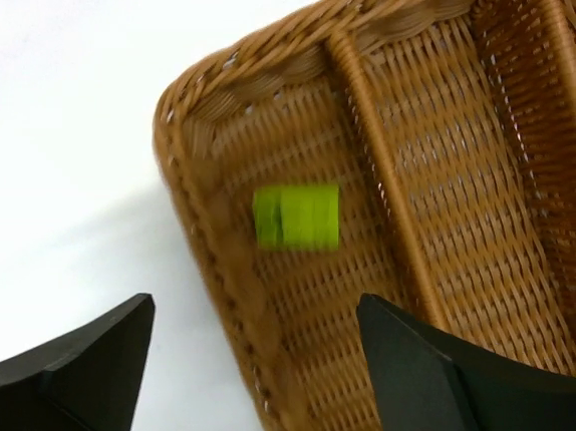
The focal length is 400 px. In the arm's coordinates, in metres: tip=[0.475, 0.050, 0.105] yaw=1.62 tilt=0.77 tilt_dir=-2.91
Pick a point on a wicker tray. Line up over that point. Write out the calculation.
Wicker tray: at (429, 105)
Spot straight below the gripper: (285, 262)
Offset right in the image ~ 0.086 m
Offset up in the image ~ 0.095 m
Image right, in the arm's axes = (cos(yaw), sin(yaw)) = (cos(1.62), sin(1.62)) = (-0.049, 0.999)
Image up, in the arm's axes = (-sin(yaw), cos(yaw)) = (-0.999, -0.049)
Move = offset right * image right + offset up * image up = 0.086 * (-0.049, 0.999) + 0.095 * (-0.999, -0.049) = (-0.099, 0.081) m
New position = tip + move = (0.475, 0.050) + (-0.099, 0.081) = (0.376, 0.131) m
Length of the move = sqrt((-0.099)**2 + 0.081**2) = 0.128 m
Lined up before moving (within 0.02 m)? 0.128 >= 0.02, so no
